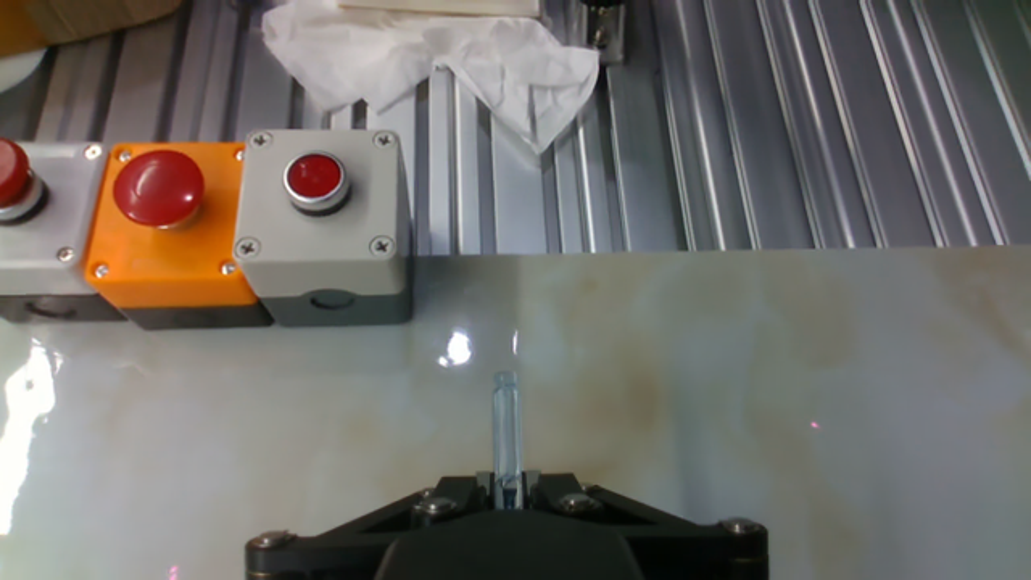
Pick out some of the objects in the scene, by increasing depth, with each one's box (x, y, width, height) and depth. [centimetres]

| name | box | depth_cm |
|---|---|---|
| gray push button box | [234, 130, 178, 197] | 33.7 |
| gray push button box | [0, 143, 124, 179] | 34.1 |
| orange emergency stop box | [85, 143, 187, 186] | 34.9 |
| white tissue | [0, 50, 45, 43] | 46.3 |
| white tissue | [263, 0, 336, 153] | 47.8 |

